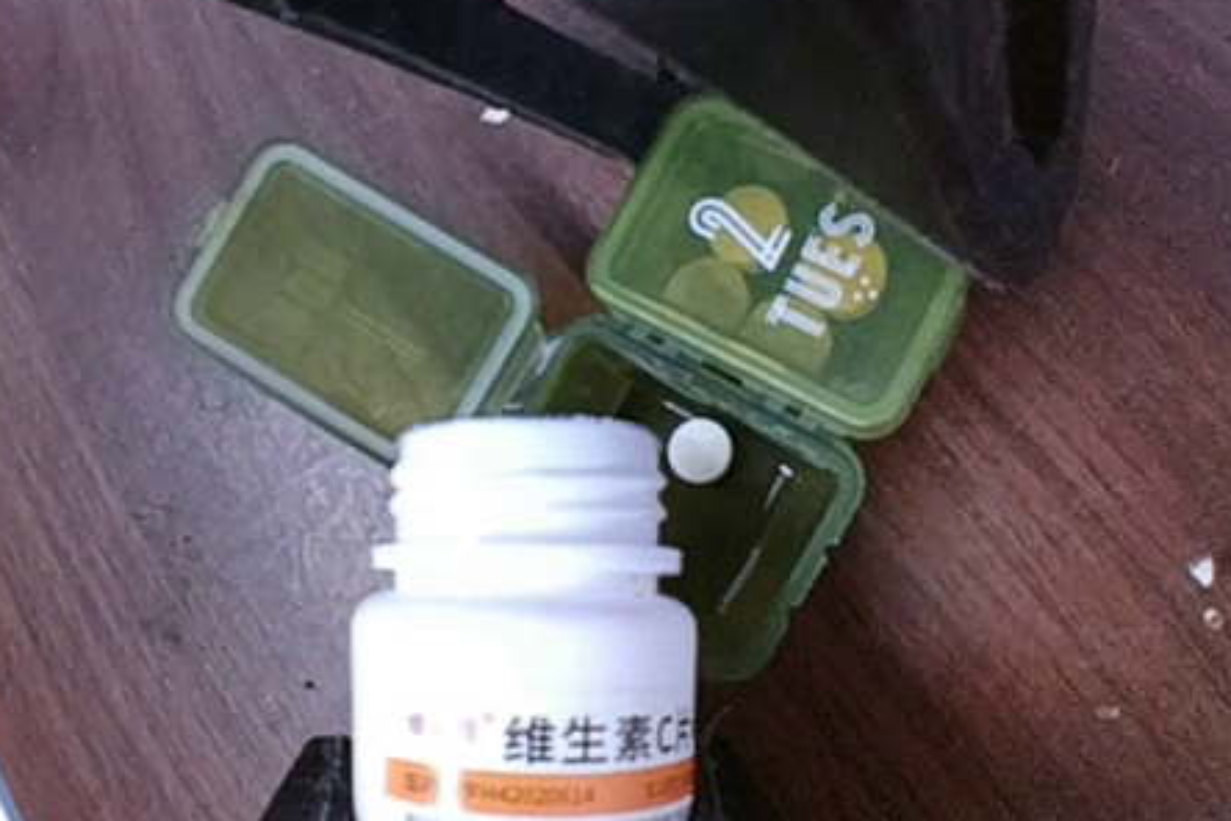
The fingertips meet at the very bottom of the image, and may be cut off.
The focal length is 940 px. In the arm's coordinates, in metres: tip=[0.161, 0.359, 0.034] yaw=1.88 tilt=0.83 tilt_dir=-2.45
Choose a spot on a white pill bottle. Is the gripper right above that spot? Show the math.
White pill bottle: pixel (522, 664)
Going straight down, the gripper lands at: (530, 789)
Offset right in the image: about 0.008 m
Offset up in the image: about 0.015 m
Image right, in the arm's axes = (cos(yaw), sin(yaw)) = (cos(1.88), sin(1.88)) = (-0.304, 0.953)
Image up, in the arm's axes = (-sin(yaw), cos(yaw)) = (-0.953, -0.304)
Move = offset right * image right + offset up * image up = 0.008 * (-0.304, 0.953) + 0.015 * (-0.953, -0.304) = (-0.017, 0.003) m
Goal = tip + move = (0.161, 0.359) + (-0.017, 0.003) = (0.144, 0.362) m
Length of the move = sqrt((-0.017)^2 + 0.003^2) = 0.017 m
Lined up (within 0.02 m)? 0.017 < 0.02, so yes
